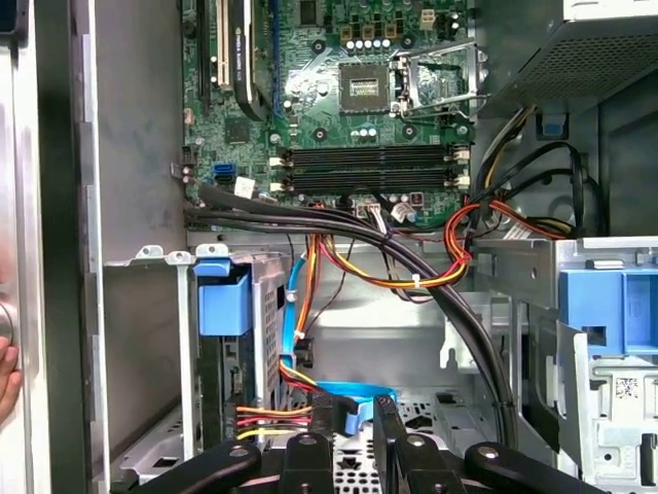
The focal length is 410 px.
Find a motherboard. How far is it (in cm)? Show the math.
Position in the image: (330, 103)
Edge pixels: (184, 111), (467, 113)
Span in pixels = √((467 - 184)² + (113 - 111)²) = 283 px
Real span ≈ 23.5 cm
Depth = focal length × real span / span in pixels = 410 × 23.5 / 283 = 34.0 cm
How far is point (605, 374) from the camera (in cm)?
19.2
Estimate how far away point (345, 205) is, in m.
0.330
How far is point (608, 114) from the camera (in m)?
0.324
